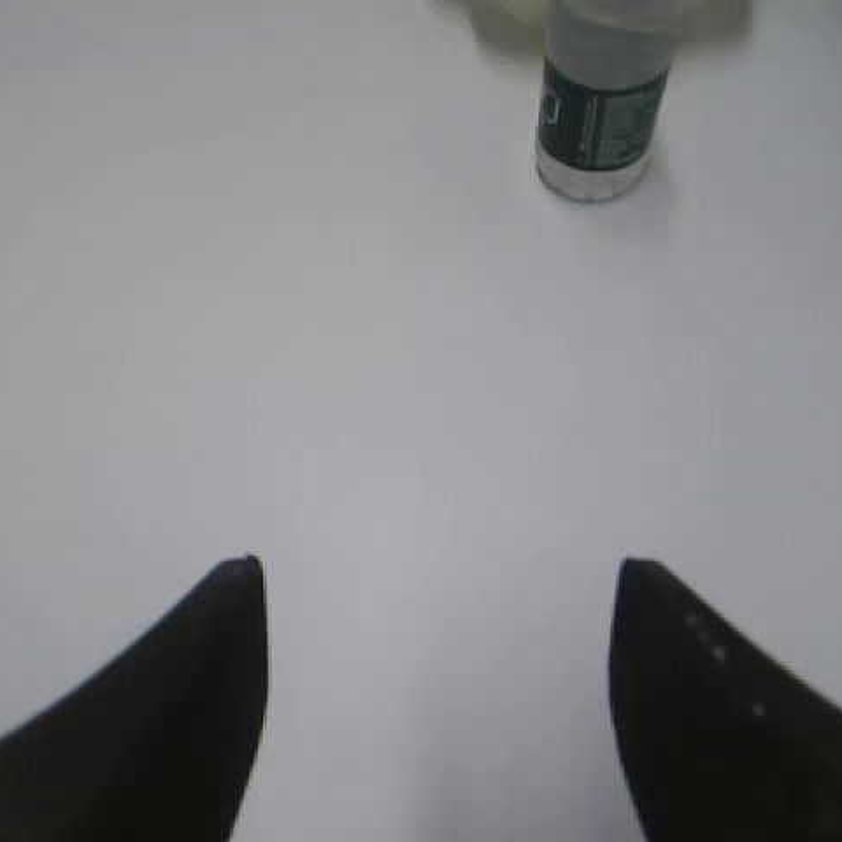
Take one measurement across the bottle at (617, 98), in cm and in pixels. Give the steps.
Actual size ≈ 5.4 cm
Endpoints: (544, 92), (661, 103)
Size in pixels = √((661 − 544)² + (103 − 92)²) = 118 px
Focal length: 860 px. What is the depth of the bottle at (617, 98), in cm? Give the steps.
Depth = focal length × actual size / size in pixels = 860 × 5.4 / 118 = 39.4 cm
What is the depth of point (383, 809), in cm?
31.6
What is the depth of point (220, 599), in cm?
10.3
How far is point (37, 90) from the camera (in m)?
0.507
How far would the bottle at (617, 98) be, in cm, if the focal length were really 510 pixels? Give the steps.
Depth = focal length × actual size / size in pixels = 510 × 5.4 / 118 = 23.3 cm
